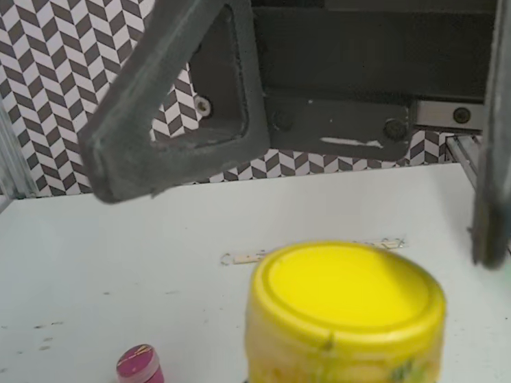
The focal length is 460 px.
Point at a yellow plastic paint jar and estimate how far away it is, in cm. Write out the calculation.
Pixel: (345, 307)
Edges: (248, 377), (437, 377)
Apparent size = 437 - 248 = 189 px
Real size ≈ 3.2 cm
Depth = focal length * real size / apparent size = 460 * 3.2 / 189 = 7.8 cm
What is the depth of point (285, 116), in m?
0.16
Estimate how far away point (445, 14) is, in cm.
13.6
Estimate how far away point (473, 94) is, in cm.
14.4
